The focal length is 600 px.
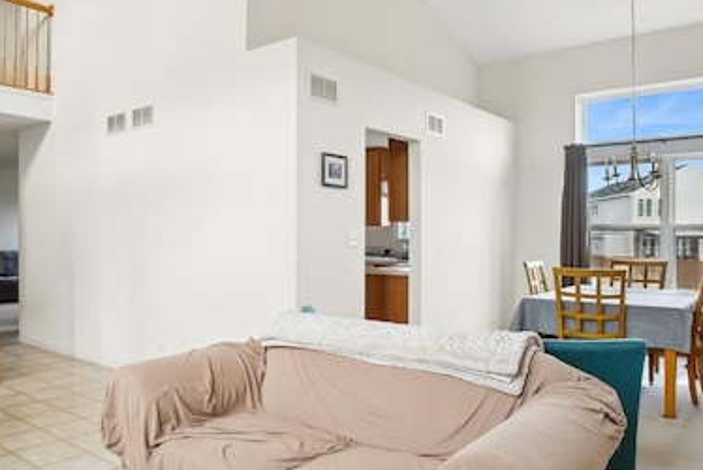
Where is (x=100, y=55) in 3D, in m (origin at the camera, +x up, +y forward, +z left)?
(1.76, 5.74, 2.48)

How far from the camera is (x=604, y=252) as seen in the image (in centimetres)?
731

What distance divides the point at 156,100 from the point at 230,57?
0.96 meters

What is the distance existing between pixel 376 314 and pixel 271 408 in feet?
11.4

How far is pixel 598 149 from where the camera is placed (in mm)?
7178

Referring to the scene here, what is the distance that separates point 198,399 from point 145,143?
325 centimetres

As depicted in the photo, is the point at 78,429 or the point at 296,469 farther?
the point at 78,429

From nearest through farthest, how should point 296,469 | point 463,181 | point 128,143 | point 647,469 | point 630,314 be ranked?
point 296,469 → point 647,469 → point 630,314 → point 128,143 → point 463,181

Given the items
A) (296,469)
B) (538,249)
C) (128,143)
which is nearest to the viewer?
(296,469)

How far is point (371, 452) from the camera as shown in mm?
2255

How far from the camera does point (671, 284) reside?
6927 millimetres

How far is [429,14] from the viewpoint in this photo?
6.82 meters

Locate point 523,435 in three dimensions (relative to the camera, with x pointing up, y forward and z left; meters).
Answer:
(-0.56, 1.74, -0.48)

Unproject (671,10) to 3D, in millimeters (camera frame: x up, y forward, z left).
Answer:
(2273, 6460, -3213)

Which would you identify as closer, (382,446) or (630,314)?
(382,446)

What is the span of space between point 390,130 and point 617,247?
355 cm

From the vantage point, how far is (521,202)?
25.3 feet

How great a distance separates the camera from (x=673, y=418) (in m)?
4.33

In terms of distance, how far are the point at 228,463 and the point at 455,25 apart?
6.23 meters

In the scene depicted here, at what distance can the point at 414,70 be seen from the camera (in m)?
6.52

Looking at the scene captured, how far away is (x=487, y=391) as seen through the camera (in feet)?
7.49

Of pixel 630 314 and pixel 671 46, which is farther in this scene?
pixel 671 46

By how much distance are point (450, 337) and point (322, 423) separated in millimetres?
662
